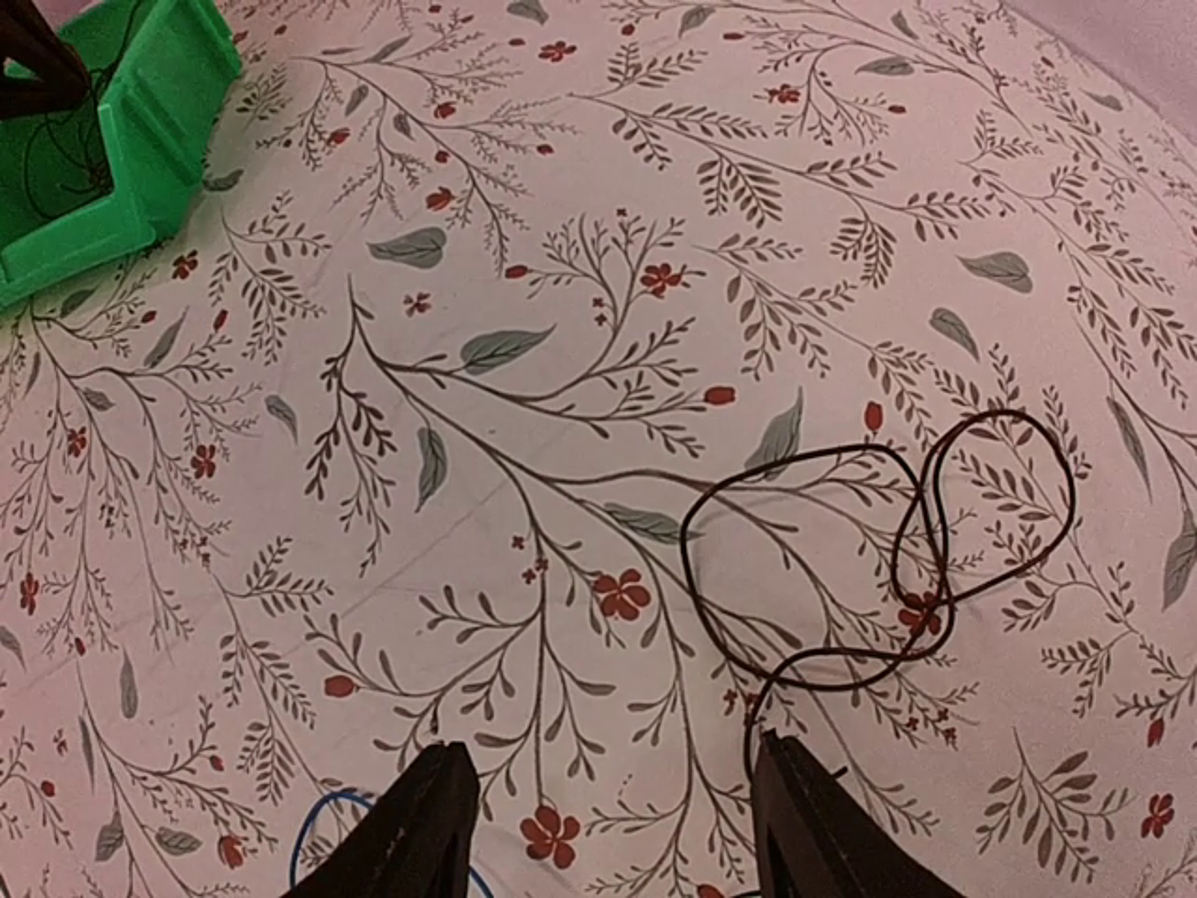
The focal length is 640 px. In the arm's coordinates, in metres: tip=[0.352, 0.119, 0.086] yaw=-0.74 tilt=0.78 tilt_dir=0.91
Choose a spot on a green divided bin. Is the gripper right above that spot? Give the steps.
Green divided bin: pixel (68, 223)
Where the gripper would land: (634, 721)
Gap right in the picture ≈ -0.247 m
Gap up in the picture ≈ 0.190 m
Picture right, in the arm's axes = (cos(yaw), sin(yaw)) = (cos(-0.74), sin(-0.74)) = (0.738, -0.674)
Picture up, in the arm's axes = (-sin(yaw), cos(yaw)) = (0.674, 0.738)
Move = gap right × picture right + gap up × picture up = -0.247 × (0.738, -0.674) + 0.190 × (0.674, 0.738) = (-0.054, 0.307) m
Target = tip + move = (0.352, 0.119) + (-0.054, 0.307) = (0.298, 0.426) m
Length of the move = √((-0.054)² + 0.307²) = 0.312 m
Lined up (within 0.02 m)? 0.312 ≥ 0.02, so no
